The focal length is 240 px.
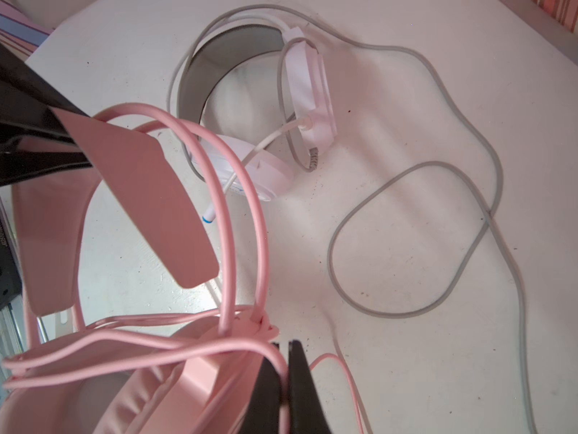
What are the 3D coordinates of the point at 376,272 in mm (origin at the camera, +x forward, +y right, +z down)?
(264, 94, 56)

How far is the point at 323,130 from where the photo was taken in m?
0.22

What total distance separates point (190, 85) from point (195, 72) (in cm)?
1.7

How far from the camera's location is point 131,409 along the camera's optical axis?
10.2 cm

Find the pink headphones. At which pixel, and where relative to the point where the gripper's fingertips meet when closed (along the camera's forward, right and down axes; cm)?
[184,387], offset (0.8, -4.2, 1.8)

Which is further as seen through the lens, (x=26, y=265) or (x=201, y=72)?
(x=201, y=72)

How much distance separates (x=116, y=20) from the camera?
393 mm

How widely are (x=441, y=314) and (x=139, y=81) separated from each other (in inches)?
19.27

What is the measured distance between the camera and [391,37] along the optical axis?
0.952ft

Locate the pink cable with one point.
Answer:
(193, 347)

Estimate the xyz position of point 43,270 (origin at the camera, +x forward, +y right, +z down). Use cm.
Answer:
(16.4, -16.8, 3.4)

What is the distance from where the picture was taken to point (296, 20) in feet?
1.05

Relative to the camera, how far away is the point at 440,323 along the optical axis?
245mm

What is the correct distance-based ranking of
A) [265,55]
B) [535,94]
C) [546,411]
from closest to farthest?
[546,411]
[535,94]
[265,55]

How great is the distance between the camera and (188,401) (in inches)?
3.96

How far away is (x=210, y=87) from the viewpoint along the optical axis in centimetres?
32.8

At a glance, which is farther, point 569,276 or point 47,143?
point 569,276

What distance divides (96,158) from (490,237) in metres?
0.33

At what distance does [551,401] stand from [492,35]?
34.1cm
